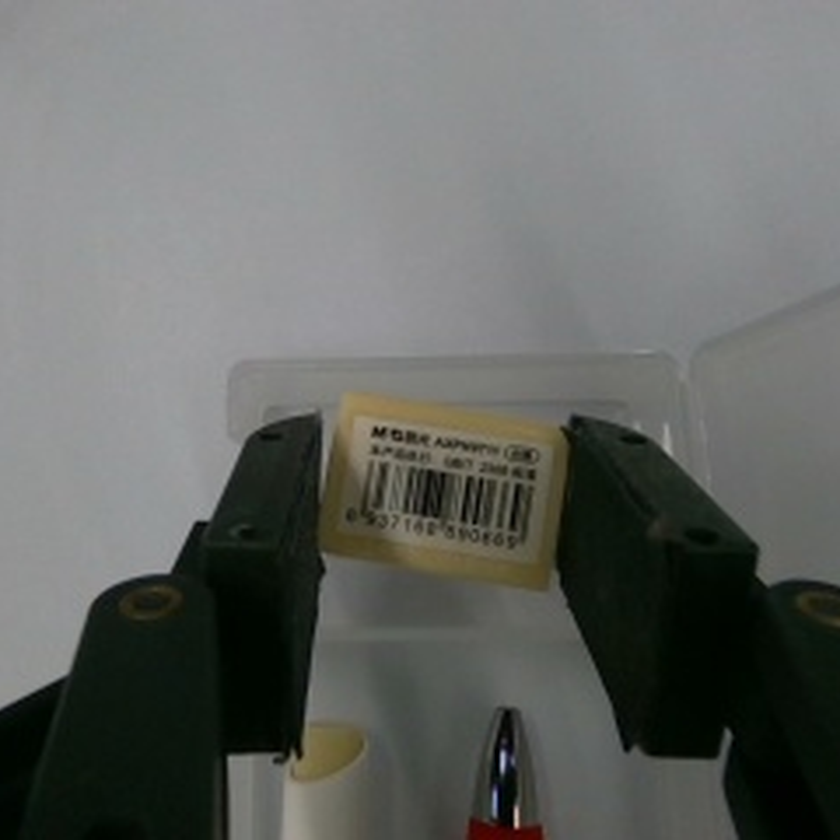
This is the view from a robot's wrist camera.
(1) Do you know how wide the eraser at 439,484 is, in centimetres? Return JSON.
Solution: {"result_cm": 2.7}
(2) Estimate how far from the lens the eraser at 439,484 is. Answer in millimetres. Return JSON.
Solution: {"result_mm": 86}
